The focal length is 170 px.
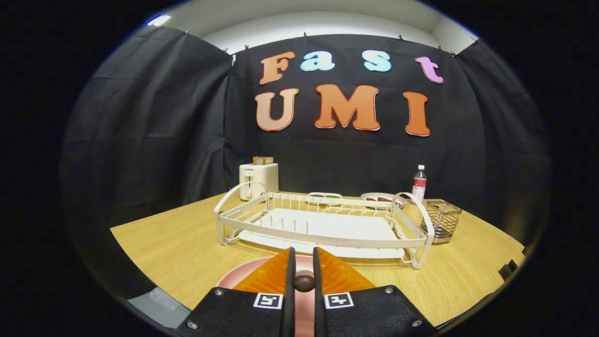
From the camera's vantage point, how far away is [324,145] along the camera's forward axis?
2.904 feet

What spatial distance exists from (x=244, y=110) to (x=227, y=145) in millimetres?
294

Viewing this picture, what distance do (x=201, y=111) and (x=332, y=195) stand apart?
0.96 m

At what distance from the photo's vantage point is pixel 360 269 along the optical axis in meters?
0.22

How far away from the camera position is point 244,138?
103.3 centimetres

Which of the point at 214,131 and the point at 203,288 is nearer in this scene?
the point at 203,288

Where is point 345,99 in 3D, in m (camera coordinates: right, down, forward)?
(0.250, -0.440, 0.847)

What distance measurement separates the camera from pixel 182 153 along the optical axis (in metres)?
0.80

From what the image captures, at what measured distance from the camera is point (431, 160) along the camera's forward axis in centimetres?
71.1

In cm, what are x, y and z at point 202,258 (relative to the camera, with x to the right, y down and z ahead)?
(-17.9, 18.4, 22.9)

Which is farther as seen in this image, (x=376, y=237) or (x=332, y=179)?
(x=332, y=179)

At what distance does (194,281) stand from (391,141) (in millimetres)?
958

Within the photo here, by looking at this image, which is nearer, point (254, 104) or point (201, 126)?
point (201, 126)

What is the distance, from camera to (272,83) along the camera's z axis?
38.73 inches

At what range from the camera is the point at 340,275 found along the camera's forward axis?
0.297ft

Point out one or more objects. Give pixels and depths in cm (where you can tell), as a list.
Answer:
- spoon [304, 283]: 8.2 cm
- basket [442, 220]
- bottle [419, 183]: 58.9 cm
- rack [324, 222]: 43.5 cm
- plate [239, 276]: 18.2 cm
- bench [173, 246]: 24.8 cm

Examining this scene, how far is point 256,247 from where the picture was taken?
0.991ft

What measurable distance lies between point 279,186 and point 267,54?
3.735ft
